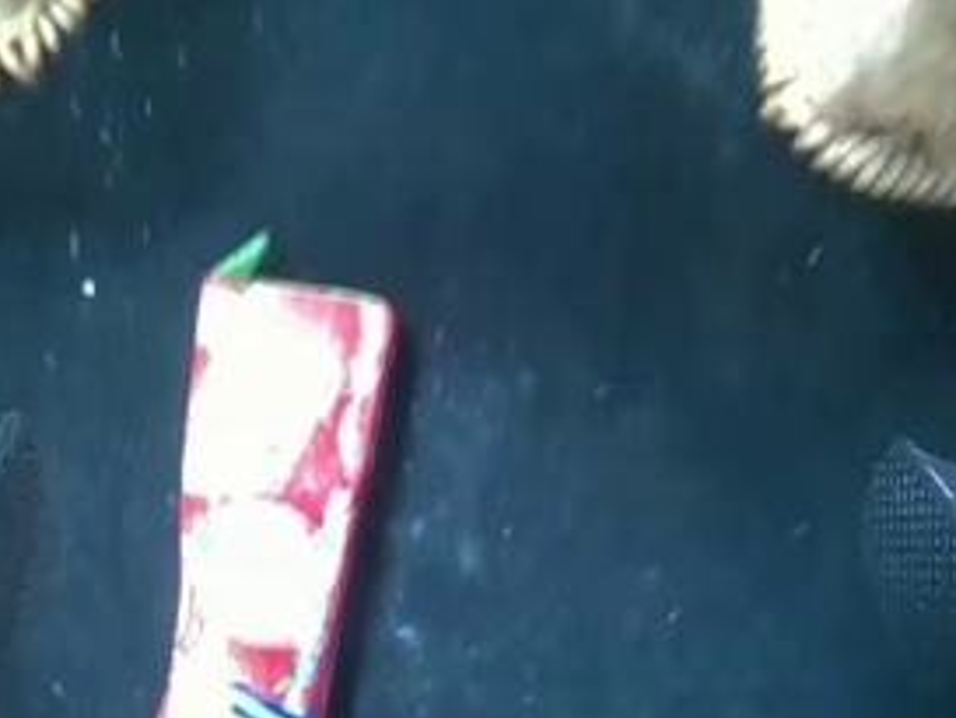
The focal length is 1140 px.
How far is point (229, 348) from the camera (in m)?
0.17
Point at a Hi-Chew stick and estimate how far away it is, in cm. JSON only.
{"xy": [253, 663], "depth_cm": 17.5}
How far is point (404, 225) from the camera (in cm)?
18.5
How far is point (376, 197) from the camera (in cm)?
18.4
